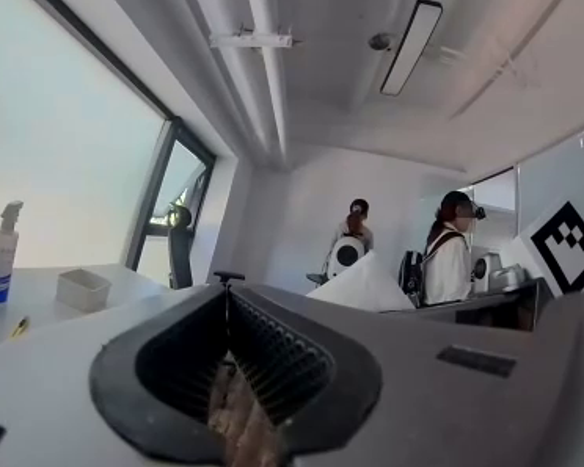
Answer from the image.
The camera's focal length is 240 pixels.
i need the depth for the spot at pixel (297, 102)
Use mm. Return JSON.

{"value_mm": 3356}

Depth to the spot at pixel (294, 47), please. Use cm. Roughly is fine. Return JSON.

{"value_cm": 227}

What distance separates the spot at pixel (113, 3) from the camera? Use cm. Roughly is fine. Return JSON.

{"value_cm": 42}

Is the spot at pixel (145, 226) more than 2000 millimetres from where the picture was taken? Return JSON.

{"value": false}

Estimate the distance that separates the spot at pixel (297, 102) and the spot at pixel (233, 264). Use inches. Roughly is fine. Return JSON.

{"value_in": 104}

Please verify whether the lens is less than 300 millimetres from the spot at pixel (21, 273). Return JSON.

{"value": false}

